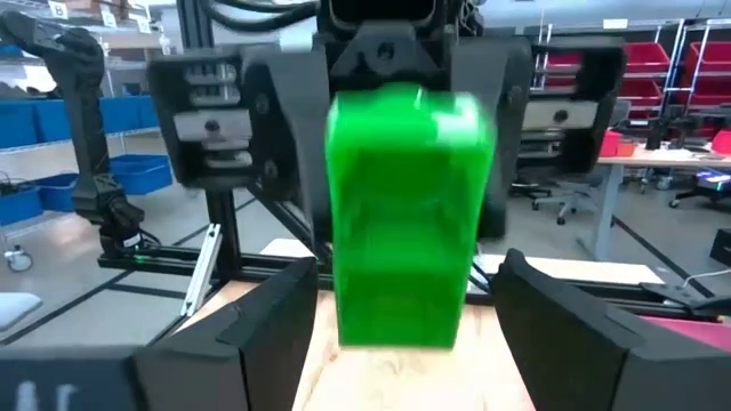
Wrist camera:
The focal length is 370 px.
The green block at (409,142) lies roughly 50 millimeters from the fingertips.
